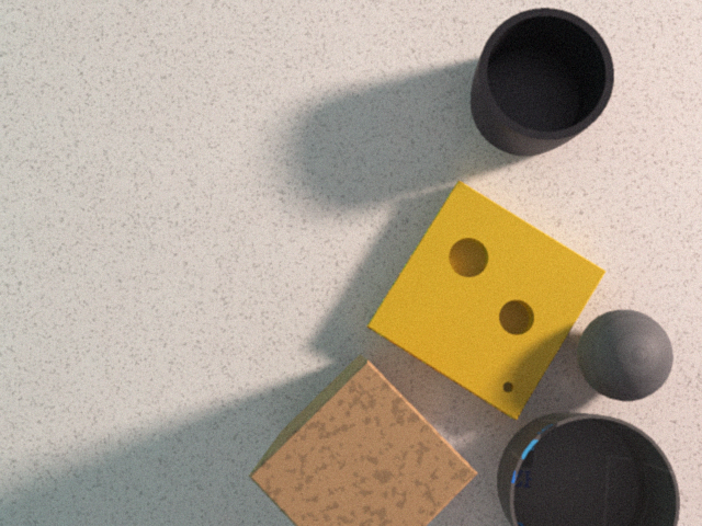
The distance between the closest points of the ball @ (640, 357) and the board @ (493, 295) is 0.5 cm.
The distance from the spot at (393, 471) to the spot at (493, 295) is 14.2 cm.
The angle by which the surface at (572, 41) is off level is 88 degrees.
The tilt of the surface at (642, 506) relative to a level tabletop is 86 degrees.
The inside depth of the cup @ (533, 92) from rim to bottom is 3.5 cm.
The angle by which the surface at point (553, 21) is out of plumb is 2 degrees.
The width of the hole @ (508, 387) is 0.5 cm.
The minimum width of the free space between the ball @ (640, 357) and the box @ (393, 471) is 6.8 cm.
